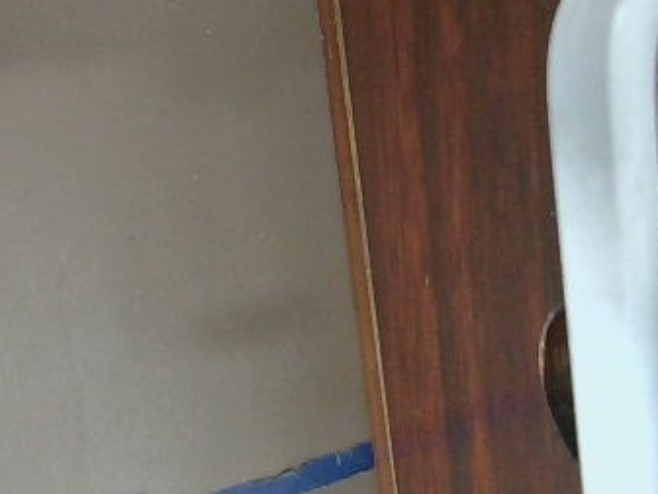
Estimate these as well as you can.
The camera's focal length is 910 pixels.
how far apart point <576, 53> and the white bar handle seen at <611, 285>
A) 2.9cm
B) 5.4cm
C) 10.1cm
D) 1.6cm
A
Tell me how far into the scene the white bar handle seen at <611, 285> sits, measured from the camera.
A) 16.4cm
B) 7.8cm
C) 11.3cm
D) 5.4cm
C
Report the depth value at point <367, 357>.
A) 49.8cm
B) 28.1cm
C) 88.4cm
B
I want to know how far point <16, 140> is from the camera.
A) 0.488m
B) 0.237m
B
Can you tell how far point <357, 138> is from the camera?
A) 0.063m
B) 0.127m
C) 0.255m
C
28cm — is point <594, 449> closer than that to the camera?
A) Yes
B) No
A
